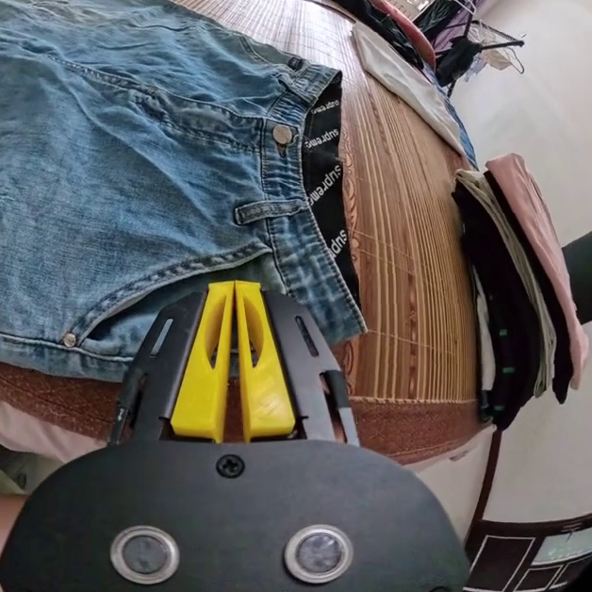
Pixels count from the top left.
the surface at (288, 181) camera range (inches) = 11.8
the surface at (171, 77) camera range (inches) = 10.4
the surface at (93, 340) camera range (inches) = 6.9
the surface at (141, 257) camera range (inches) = 8.3
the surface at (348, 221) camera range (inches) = 14.5
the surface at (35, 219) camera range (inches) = 6.3
